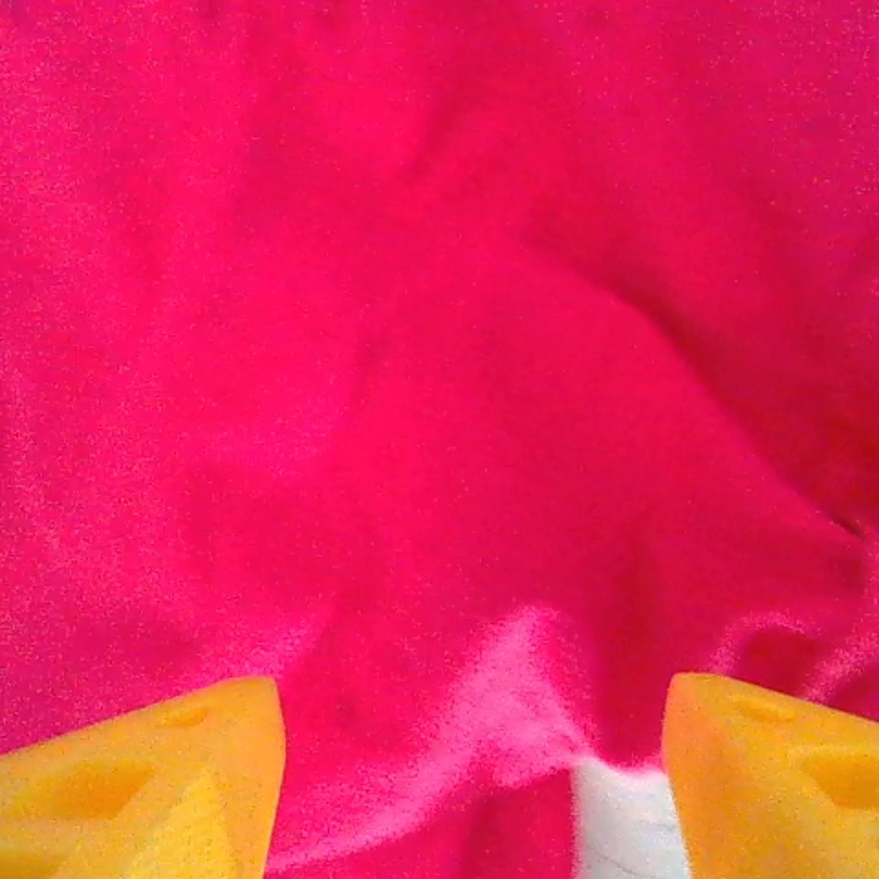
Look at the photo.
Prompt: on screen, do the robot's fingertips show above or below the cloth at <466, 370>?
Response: below

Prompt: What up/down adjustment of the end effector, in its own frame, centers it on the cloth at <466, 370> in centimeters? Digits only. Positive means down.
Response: -1.0

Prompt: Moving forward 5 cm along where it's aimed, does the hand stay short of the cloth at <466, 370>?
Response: yes

